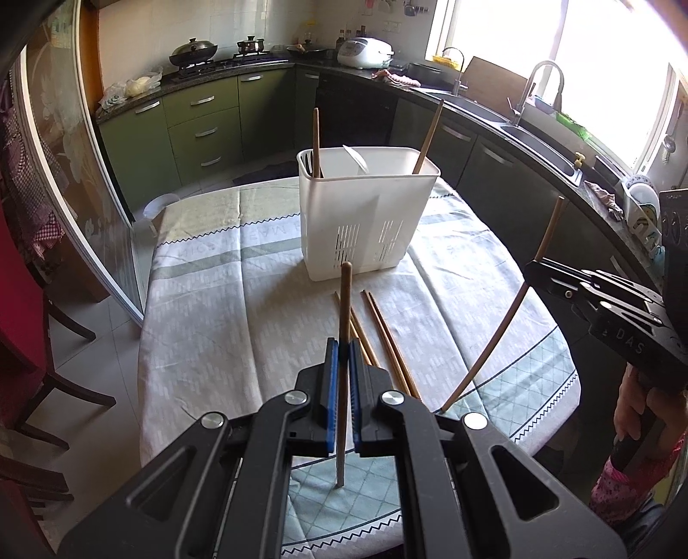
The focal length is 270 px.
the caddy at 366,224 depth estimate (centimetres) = 28.1
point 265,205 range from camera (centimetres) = 43.3
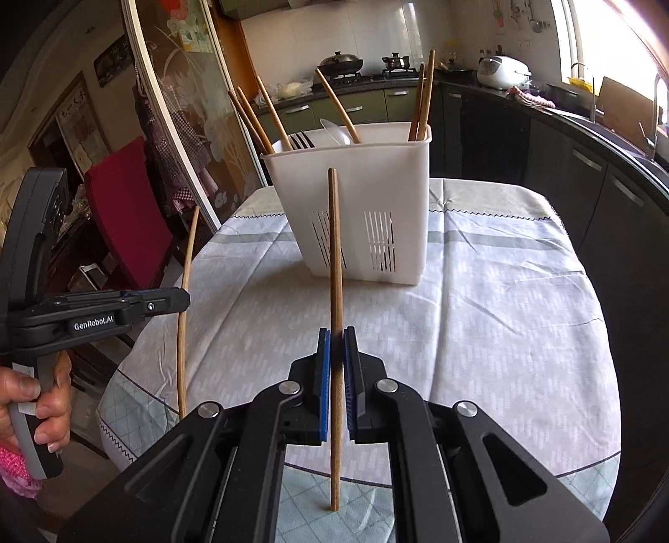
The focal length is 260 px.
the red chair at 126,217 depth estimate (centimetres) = 76.6
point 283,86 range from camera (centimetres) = 139.9
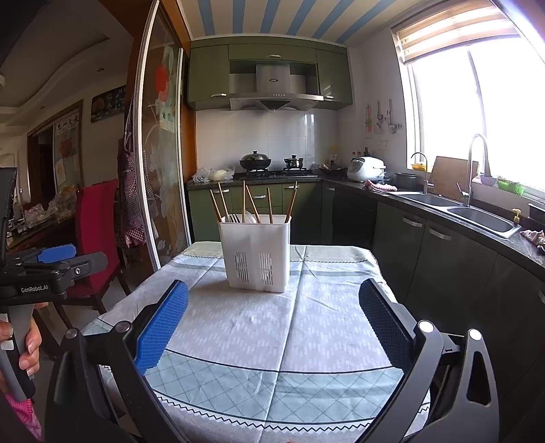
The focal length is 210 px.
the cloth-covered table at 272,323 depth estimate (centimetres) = 35.1
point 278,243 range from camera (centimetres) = 40.0
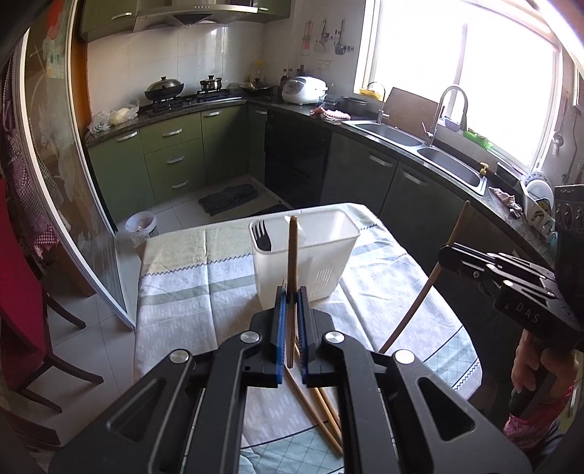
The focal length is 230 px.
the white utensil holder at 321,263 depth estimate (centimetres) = 31.0
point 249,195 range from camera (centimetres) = 186.7
